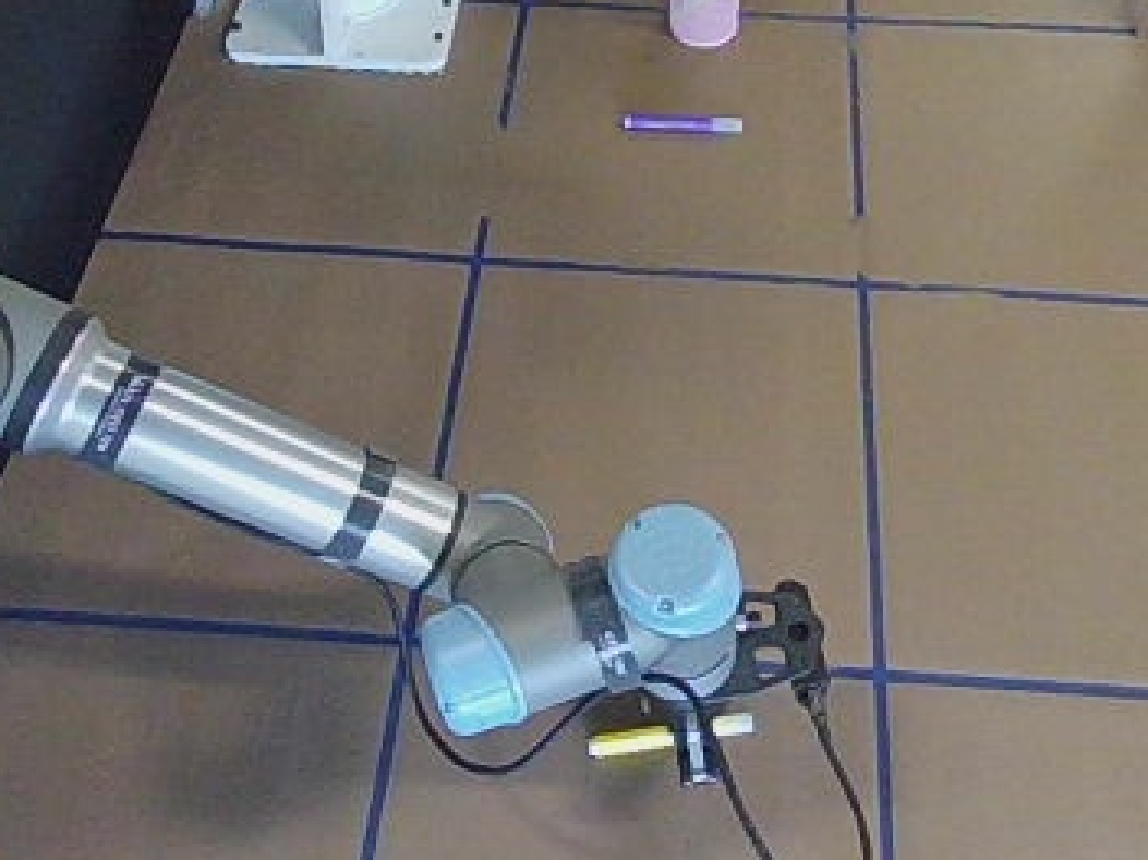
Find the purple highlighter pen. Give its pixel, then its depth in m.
(636, 119), 1.364 m
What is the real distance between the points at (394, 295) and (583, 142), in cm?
28.3
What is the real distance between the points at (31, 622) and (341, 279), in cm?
42.1
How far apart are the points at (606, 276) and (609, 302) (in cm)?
3.0
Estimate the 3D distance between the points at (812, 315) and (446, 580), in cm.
53.4
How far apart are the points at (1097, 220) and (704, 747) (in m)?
0.735
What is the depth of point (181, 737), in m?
0.979
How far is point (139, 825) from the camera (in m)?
0.941
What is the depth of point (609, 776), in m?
0.959
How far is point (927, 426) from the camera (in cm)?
114.6
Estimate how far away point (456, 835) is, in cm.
93.7
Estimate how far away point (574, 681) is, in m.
0.710
